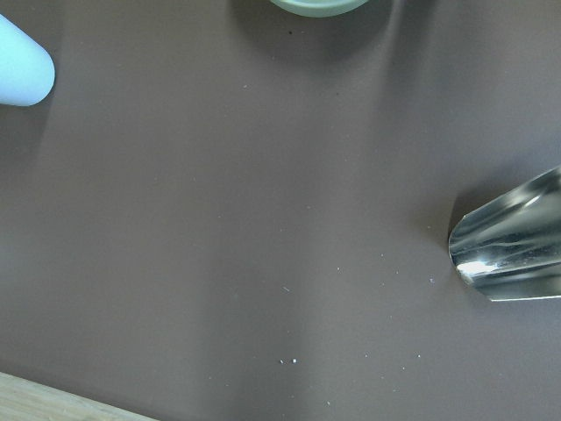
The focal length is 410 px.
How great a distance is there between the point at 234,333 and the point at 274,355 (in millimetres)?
39

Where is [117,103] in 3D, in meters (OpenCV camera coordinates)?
(-0.143, -0.092, 0.355)

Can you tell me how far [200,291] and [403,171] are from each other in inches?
7.80

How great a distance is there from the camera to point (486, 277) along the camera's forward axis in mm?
314

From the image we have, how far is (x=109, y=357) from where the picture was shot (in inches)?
14.08

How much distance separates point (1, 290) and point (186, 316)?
0.175m

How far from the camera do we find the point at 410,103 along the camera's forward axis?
0.329m

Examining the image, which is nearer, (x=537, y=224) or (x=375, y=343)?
(x=537, y=224)

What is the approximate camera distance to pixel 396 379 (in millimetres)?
332

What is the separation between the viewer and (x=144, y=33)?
1.154 ft

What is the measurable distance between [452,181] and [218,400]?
0.268 meters

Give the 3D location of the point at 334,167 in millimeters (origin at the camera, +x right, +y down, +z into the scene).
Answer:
(44, -35, 336)

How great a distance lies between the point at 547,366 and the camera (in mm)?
320

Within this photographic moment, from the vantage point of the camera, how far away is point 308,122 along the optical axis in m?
0.338

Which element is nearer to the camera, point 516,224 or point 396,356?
point 516,224

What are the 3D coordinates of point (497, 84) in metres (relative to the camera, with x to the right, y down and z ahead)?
(0.172, -0.099, 0.322)

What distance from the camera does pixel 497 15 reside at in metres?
0.322

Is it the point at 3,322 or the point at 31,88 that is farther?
the point at 3,322

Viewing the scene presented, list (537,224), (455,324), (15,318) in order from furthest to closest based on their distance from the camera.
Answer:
(15,318) > (455,324) > (537,224)

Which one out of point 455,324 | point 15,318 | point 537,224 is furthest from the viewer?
point 15,318

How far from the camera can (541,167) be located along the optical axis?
12.55 inches

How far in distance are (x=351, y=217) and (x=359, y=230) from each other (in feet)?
0.041

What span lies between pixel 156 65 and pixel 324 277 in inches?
9.14
